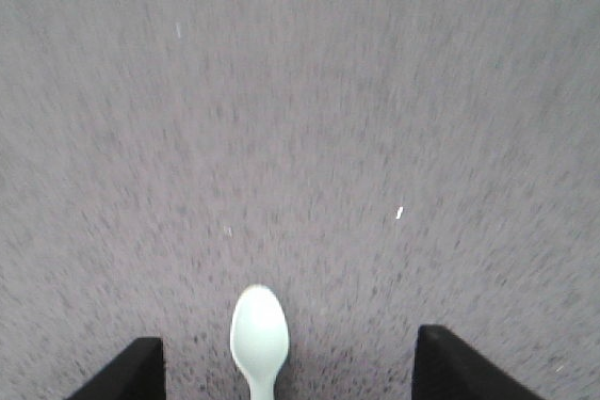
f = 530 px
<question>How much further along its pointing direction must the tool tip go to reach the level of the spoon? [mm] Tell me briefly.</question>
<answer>About 162 mm along the axis.</answer>
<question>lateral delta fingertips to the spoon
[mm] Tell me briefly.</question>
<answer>12 mm to the left to line up with the spoon.</answer>
